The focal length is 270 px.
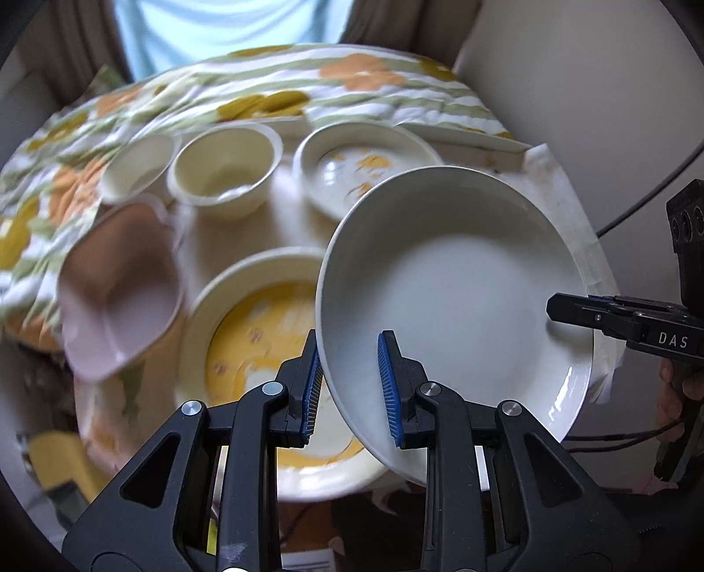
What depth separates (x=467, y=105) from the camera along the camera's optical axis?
76.9 centimetres

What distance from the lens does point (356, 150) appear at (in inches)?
12.64

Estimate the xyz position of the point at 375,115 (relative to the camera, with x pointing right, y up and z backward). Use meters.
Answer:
(0.064, 0.421, -0.648)

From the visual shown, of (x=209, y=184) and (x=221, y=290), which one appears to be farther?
(x=209, y=184)

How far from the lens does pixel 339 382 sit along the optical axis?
0.101 metres

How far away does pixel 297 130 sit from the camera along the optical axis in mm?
303

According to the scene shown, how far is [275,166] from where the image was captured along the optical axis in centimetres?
22.4

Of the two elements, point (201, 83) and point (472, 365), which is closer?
point (472, 365)

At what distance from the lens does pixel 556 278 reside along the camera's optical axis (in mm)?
148

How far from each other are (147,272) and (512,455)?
0.308 metres

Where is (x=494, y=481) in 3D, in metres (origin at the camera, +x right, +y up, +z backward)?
(0.041, -0.060, -0.051)

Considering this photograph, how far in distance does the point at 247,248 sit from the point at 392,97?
723mm

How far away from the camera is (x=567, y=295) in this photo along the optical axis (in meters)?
0.134

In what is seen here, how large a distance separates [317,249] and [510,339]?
0.186 metres

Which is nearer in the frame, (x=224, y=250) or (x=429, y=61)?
(x=224, y=250)

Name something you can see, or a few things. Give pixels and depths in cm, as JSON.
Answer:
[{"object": "white plate", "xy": [457, 299], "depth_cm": 14.4}, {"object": "yellow plate", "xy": [246, 335], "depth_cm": 20.8}]

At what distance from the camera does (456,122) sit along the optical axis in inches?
28.00

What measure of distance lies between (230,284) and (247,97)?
676mm
